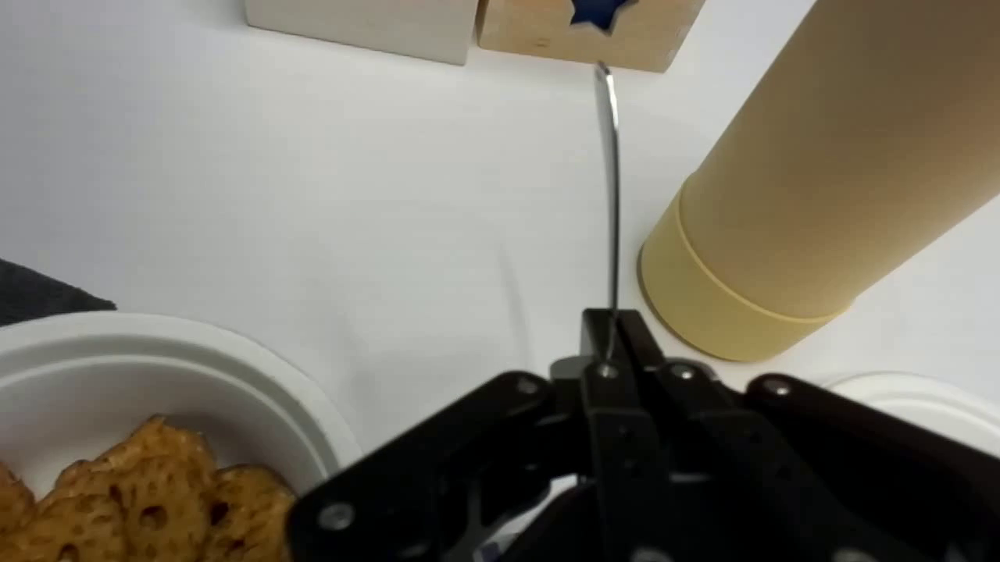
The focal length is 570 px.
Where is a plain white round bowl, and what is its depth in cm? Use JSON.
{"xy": [251, 382], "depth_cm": 16.4}
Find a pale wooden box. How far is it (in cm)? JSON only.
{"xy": [535, 31], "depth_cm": 37.9}
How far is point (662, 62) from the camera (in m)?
0.409
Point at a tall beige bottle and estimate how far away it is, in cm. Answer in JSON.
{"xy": [836, 186], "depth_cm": 20.0}
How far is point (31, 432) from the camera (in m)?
0.165
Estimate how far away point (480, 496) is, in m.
0.107
